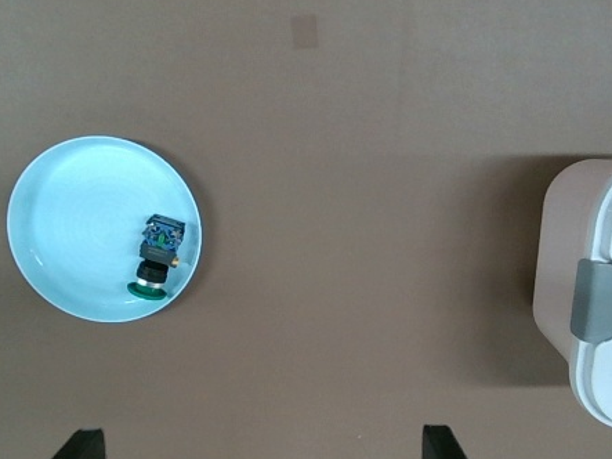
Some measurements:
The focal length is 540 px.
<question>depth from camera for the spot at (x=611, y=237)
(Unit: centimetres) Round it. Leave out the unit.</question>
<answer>39</answer>
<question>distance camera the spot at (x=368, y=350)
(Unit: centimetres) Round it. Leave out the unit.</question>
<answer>57</answer>
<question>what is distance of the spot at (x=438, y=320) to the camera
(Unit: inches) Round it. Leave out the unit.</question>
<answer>22</answer>
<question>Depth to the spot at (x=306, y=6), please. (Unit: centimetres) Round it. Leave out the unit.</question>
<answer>49</answer>
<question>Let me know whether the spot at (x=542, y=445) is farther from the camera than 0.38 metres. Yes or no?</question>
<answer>yes</answer>
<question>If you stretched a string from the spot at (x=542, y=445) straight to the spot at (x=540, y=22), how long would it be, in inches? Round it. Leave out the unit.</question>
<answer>18</answer>
